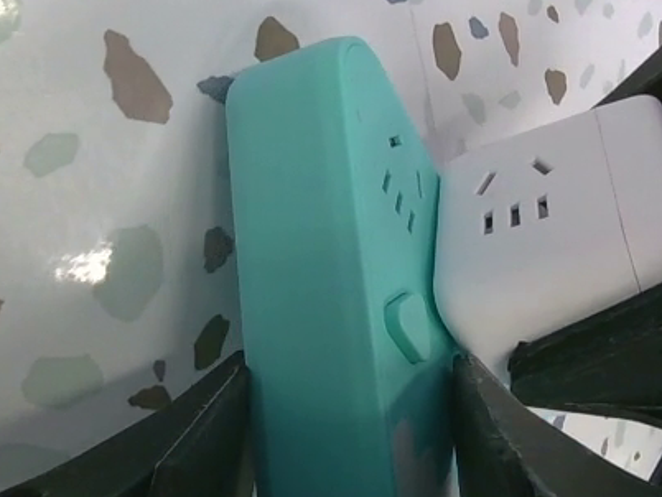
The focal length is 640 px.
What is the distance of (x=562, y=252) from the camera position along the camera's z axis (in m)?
0.129

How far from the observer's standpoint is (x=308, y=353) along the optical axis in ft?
0.403

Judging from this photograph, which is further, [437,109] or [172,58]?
[437,109]

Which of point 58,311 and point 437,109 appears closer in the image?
point 58,311

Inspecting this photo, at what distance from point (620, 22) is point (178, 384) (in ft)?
0.893

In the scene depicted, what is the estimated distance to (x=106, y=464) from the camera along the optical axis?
0.086m

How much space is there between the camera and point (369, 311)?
0.392ft

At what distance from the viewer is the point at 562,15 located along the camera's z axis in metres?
0.264

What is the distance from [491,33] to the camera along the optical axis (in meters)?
0.229

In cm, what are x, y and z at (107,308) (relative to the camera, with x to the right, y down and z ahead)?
(-4.7, 1.3, 14.2)

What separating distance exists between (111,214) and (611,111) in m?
0.116

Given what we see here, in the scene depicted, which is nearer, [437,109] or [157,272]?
[157,272]

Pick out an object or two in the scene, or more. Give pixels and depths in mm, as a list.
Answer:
- white cube plug [565, 219]: 133 mm
- teal triangular block [331, 272]: 123 mm

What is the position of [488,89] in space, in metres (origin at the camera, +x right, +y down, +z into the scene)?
(0.058, -0.058, 0.232)

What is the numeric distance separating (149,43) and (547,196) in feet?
0.306

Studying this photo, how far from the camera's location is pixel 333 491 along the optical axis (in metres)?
0.116

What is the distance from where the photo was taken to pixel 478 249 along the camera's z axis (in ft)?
0.461

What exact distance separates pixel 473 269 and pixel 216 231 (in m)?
0.063
